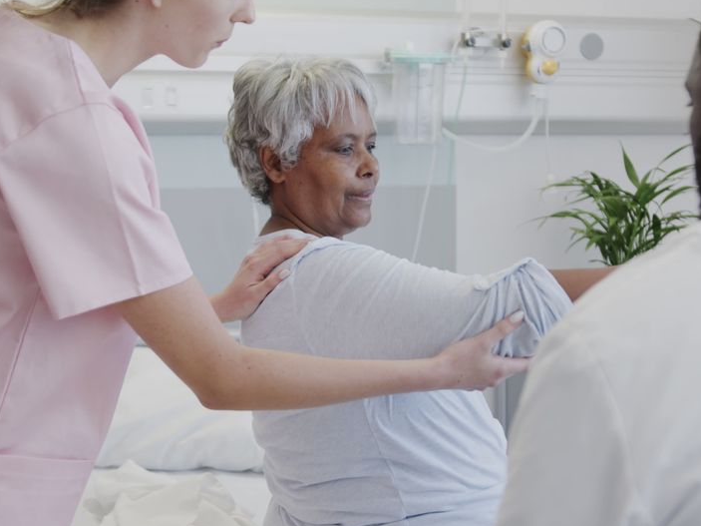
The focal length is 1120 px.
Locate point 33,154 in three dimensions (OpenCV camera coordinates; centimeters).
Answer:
(-29, -10, 104)

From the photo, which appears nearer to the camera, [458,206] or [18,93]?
[18,93]

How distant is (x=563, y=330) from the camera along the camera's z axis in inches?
27.5

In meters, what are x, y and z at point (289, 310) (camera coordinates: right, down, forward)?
(-0.08, 0.06, 1.50)

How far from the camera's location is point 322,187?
1.68m

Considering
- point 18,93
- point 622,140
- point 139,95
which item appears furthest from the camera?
point 622,140

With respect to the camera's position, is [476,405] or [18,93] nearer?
[18,93]

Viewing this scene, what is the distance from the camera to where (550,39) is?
9.70 ft

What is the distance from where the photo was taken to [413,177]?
2.95m

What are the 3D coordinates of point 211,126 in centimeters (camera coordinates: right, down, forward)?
(-35, -34, 284)

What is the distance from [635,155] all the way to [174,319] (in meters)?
2.46

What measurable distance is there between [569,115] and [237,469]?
1.34m

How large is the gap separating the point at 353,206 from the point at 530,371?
1.00 metres

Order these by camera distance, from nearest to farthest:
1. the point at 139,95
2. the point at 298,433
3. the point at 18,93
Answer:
the point at 18,93
the point at 298,433
the point at 139,95

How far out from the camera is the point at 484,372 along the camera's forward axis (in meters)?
1.34

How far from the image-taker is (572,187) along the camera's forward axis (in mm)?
3179

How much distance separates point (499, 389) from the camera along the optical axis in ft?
9.39

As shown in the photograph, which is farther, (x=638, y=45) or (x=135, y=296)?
(x=638, y=45)

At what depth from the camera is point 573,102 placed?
3.13 meters

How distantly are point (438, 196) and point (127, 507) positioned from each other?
124 cm

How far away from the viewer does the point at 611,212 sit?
295cm

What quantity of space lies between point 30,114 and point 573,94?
2299 millimetres

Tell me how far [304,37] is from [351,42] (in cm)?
12
